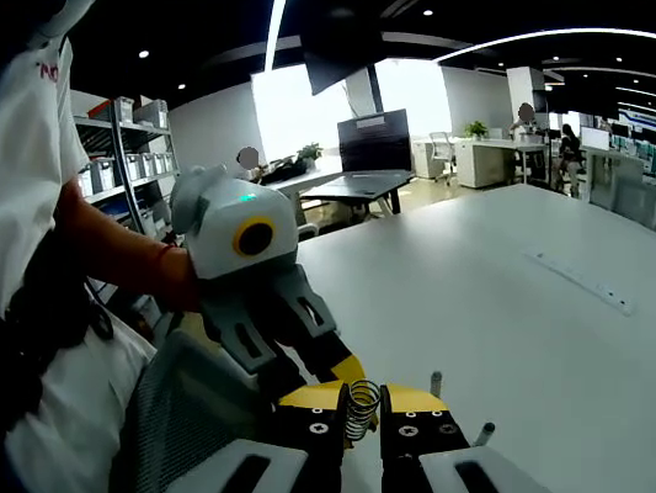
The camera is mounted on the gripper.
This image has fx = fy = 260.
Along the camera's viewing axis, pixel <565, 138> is 8 ft out.
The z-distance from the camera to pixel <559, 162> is 9 ft.
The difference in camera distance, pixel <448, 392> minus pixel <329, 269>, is -1 ft.
